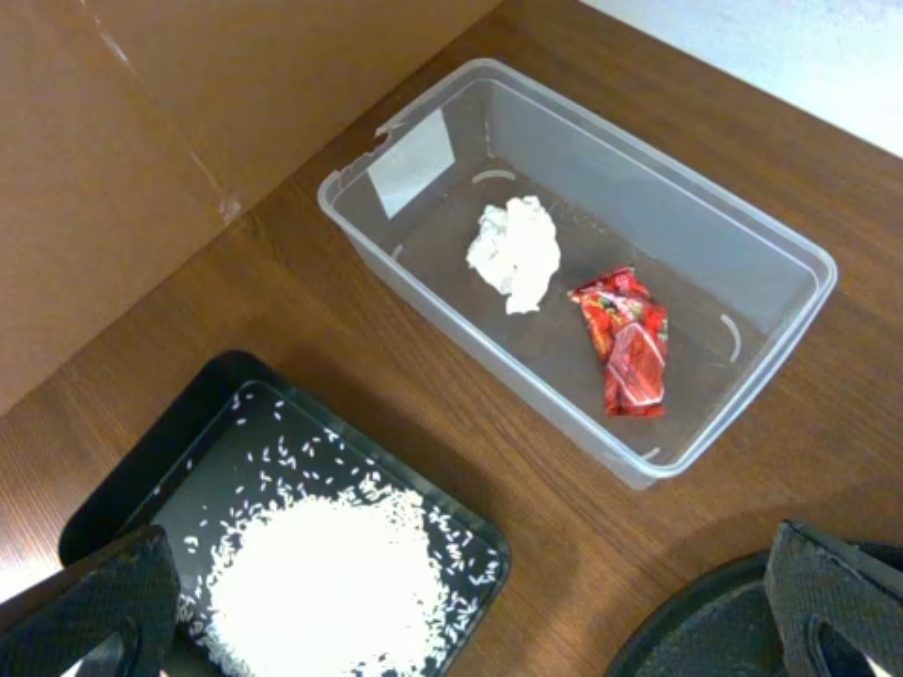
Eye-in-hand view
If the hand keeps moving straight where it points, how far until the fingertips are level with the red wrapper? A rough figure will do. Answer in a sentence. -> Only counting the approach direction, the red wrapper is forward of the fingertip plane by 33 cm.
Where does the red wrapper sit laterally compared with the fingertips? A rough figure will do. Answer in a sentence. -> The TCP must translate sideways to align with the red wrapper, by 10 cm right.
